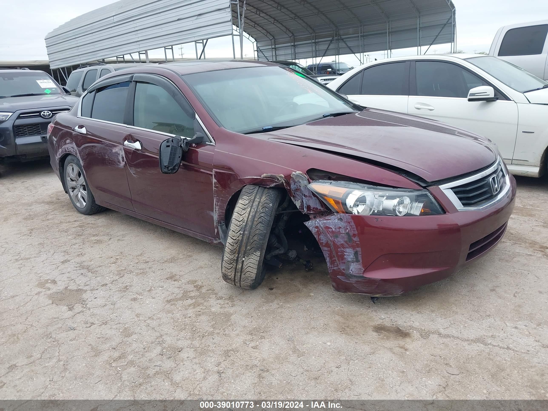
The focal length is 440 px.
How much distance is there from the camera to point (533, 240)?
353 centimetres

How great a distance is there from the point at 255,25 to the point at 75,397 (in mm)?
20946

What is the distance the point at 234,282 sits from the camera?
2994mm

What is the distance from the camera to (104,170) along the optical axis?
4.29 m

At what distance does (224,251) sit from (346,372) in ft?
3.81

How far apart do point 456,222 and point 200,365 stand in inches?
64.2

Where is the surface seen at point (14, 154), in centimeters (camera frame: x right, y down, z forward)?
(-426, -83, 715)

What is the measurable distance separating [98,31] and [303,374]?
67.6 ft

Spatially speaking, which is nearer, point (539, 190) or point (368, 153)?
point (368, 153)

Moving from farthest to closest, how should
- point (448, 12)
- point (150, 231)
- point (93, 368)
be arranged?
1. point (448, 12)
2. point (150, 231)
3. point (93, 368)

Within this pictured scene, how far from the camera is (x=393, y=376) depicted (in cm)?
215

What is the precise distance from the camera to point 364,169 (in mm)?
2553

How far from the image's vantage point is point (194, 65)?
3889mm

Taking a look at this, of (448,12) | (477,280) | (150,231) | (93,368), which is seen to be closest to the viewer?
(93,368)

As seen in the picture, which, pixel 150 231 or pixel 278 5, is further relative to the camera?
pixel 278 5

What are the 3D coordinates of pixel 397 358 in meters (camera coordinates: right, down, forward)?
(0.64, 0.80, 2.28)

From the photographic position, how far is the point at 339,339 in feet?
8.15

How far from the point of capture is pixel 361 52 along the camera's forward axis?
1975cm

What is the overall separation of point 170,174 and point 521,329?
8.63 feet

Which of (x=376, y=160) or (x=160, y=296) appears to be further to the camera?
(x=160, y=296)

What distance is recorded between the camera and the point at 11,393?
228cm

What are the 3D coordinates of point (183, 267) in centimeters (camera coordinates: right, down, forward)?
(-74, 51, 357)

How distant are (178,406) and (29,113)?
693 centimetres
